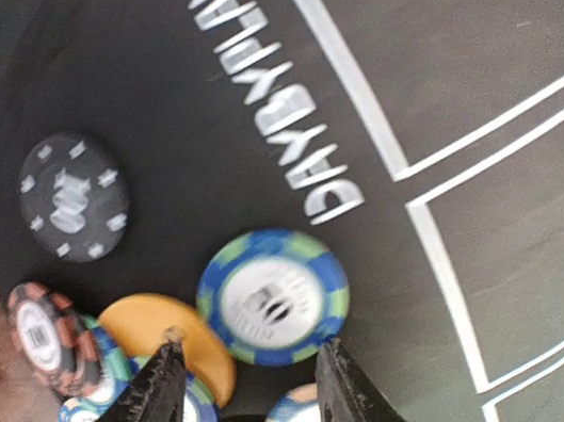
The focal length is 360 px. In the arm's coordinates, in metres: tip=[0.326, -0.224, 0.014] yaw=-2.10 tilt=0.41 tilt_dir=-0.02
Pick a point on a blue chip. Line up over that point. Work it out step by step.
Blue chip: pixel (271, 297)
Going straight down, the gripper lands at: (249, 360)
Gap right in the picture ≈ 0.005 m
Gap up in the picture ≈ 0.021 m
Picture right, in the arm's axes = (cos(yaw), sin(yaw)) = (cos(-2.10), sin(-2.10)) = (-0.505, -0.863)
Picture up, in the arm's axes = (-sin(yaw), cos(yaw)) = (0.863, -0.505)
Move = gap right * picture right + gap up * picture up = 0.005 * (-0.505, -0.863) + 0.021 * (0.863, -0.505) = (0.016, -0.015) m
Goal = tip + move = (0.326, -0.224) + (0.016, -0.015) = (0.342, -0.239) m
Length of the move = sqrt(0.016^2 + (-0.015)^2) = 0.022 m
Lined up before moving (within 0.02 m)? 0.022 >= 0.02, so no
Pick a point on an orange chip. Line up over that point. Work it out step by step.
Orange chip: pixel (146, 320)
Going straight down, the gripper lands at: (249, 360)
Gap right in the picture ≈ -0.031 m
Gap up in the picture ≈ 0.010 m
Picture right, in the arm's axes = (cos(yaw), sin(yaw)) = (cos(-2.10), sin(-2.10)) = (-0.505, -0.863)
Picture up, in the arm's axes = (-sin(yaw), cos(yaw)) = (0.863, -0.505)
Move = gap right * picture right + gap up * picture up = -0.031 * (-0.505, -0.863) + 0.010 * (0.863, -0.505) = (0.024, 0.022) m
Goal = tip + move = (0.326, -0.224) + (0.024, 0.022) = (0.350, -0.202) m
Length of the move = sqrt(0.024^2 + 0.022^2) = 0.033 m
Lined up before moving (within 0.02 m)? 0.033 >= 0.02, so no
